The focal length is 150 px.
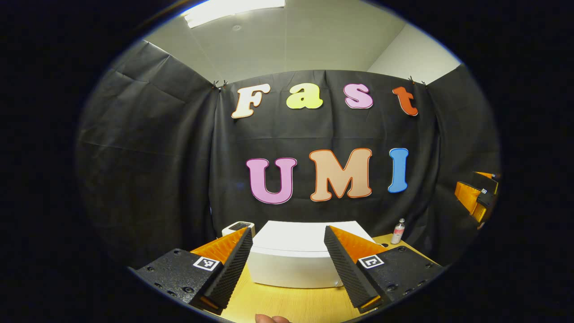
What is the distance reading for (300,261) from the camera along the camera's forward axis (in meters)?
0.299

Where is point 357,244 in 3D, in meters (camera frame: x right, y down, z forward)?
(0.060, 0.077, 0.095)

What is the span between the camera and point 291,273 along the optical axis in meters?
0.297

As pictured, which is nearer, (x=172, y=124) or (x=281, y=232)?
(x=281, y=232)

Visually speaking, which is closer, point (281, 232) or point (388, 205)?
point (281, 232)

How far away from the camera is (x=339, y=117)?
756mm

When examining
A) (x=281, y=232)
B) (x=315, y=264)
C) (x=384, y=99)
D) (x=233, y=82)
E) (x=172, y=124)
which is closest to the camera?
(x=315, y=264)

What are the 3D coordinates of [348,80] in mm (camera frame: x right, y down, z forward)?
(434, -673, 776)

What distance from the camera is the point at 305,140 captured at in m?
0.780

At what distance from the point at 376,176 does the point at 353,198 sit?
18.8cm

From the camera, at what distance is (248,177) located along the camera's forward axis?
830 mm

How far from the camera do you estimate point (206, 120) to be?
33.28 inches

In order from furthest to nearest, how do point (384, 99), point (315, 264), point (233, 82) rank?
point (233, 82) > point (384, 99) > point (315, 264)

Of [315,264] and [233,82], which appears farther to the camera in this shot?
[233,82]

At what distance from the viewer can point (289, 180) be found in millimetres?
769

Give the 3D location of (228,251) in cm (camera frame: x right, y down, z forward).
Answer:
(-4.8, 8.1, 9.1)

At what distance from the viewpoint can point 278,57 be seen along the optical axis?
117.7 cm

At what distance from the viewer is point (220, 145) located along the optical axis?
87.5cm

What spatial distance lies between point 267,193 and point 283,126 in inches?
17.72

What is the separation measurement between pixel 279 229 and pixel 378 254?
0.475 m

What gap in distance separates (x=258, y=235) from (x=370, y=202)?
60.3cm

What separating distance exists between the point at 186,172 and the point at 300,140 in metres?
0.689

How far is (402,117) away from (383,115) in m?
0.168
